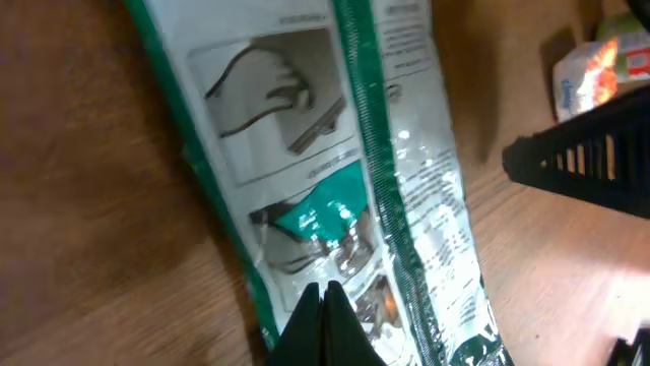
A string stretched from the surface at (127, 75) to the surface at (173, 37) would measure 2.0 cm.
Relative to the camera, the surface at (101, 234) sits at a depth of 9.3 cm.
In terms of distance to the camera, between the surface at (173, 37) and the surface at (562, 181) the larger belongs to the surface at (562, 181).
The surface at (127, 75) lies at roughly 9.6 cm from the camera.
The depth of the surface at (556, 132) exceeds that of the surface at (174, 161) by 5.6 cm.
